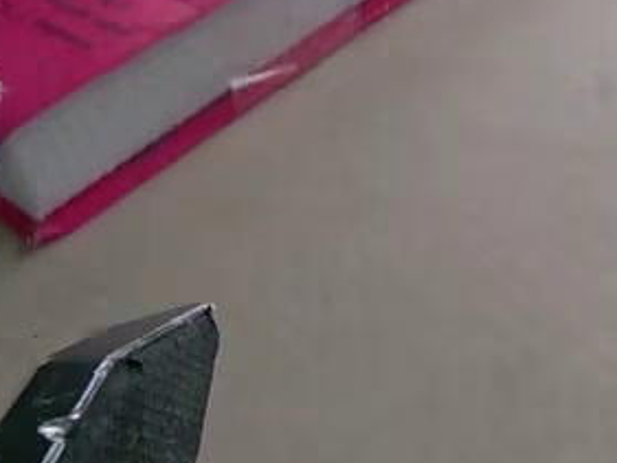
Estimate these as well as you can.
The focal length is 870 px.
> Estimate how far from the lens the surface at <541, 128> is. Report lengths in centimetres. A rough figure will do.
22 cm.
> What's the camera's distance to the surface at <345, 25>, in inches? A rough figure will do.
Roughly 10 in.
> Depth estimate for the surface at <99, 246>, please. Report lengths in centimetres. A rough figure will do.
I'd estimate 22 cm.
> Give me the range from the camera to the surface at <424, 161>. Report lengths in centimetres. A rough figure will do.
It's 22 cm away.
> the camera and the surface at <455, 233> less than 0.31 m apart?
yep
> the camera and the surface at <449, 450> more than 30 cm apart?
nope
